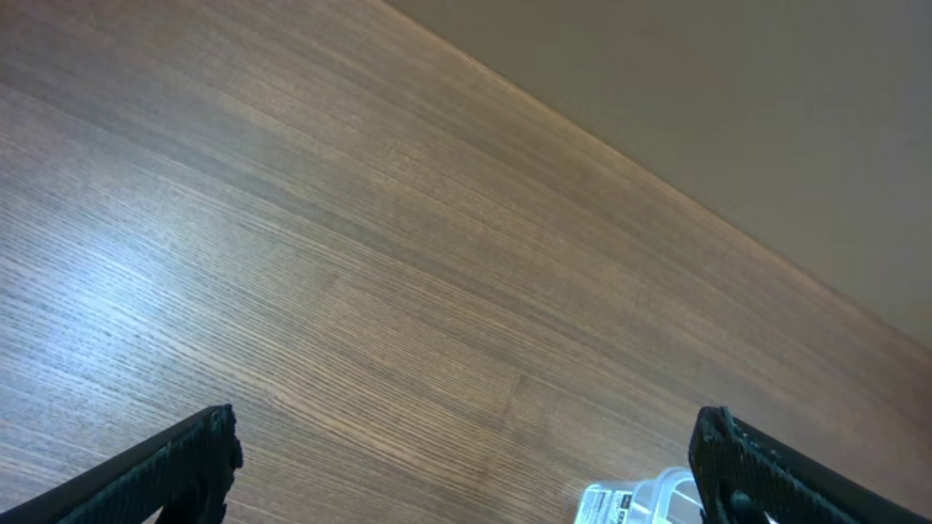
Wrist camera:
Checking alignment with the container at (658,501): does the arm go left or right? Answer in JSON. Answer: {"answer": "right"}
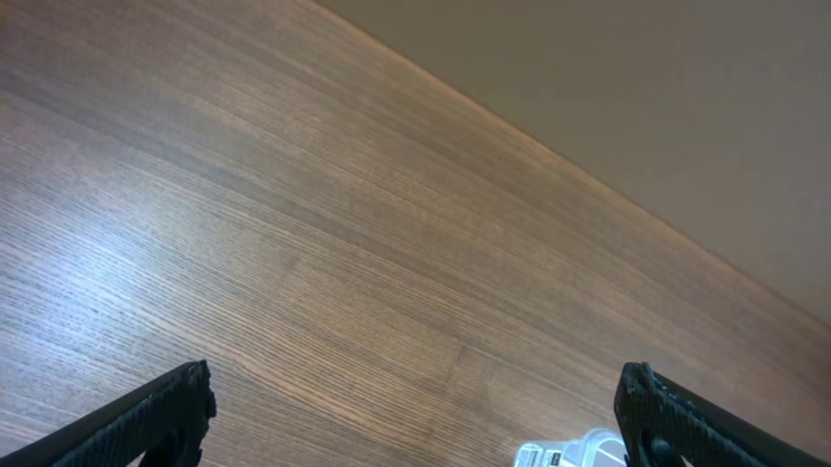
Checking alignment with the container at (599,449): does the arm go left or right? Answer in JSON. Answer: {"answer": "right"}
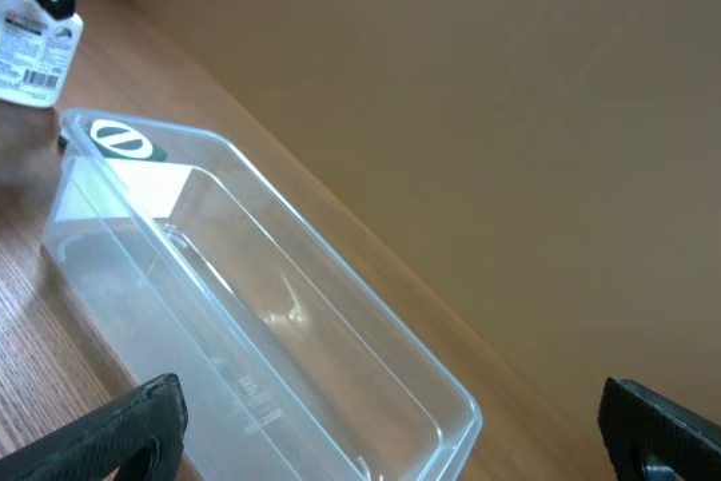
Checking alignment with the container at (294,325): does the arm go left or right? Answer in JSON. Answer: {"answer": "left"}
